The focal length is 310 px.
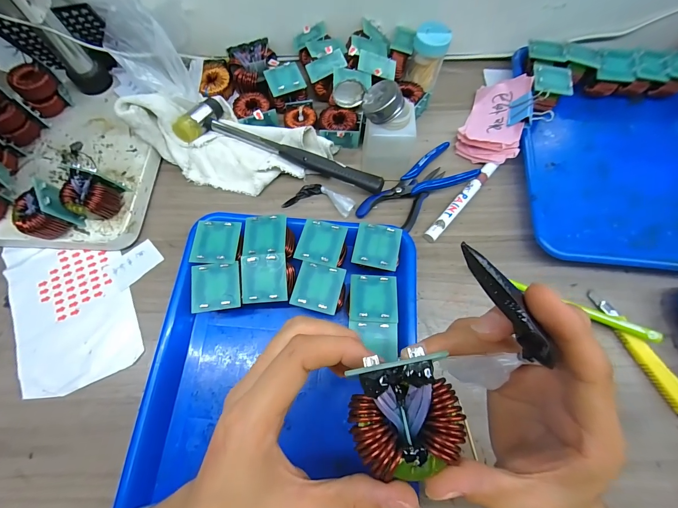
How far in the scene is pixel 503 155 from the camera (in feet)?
1.261

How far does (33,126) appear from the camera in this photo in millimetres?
376

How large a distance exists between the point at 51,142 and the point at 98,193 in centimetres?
14.3

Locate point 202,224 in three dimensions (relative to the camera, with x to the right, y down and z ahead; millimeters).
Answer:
(-141, -31, 319)

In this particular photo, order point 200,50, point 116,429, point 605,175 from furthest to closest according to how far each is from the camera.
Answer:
point 200,50 → point 605,175 → point 116,429

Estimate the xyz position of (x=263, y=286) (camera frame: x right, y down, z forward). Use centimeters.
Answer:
(-7.4, 3.2, 30.0)

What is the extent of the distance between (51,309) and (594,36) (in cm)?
80.9

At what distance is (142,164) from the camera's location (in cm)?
37.3

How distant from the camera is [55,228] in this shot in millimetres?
326

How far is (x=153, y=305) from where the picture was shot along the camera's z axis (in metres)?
0.342

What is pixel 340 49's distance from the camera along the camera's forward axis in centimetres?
40.3

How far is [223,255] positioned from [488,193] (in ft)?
1.076

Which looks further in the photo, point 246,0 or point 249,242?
point 246,0

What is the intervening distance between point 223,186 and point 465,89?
384 millimetres

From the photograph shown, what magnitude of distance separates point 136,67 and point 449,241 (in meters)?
0.421

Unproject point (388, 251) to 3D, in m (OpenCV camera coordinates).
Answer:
(0.050, -0.003, 0.310)

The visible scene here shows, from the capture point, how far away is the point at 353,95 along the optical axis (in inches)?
12.63

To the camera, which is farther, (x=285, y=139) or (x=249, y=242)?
(x=285, y=139)

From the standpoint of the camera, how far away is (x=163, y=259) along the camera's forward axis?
14.21 inches

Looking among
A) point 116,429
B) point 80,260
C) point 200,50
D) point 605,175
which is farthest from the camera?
point 200,50

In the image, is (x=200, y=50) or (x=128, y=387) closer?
(x=128, y=387)

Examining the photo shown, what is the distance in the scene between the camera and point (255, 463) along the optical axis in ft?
0.406

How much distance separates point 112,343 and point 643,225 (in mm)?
625
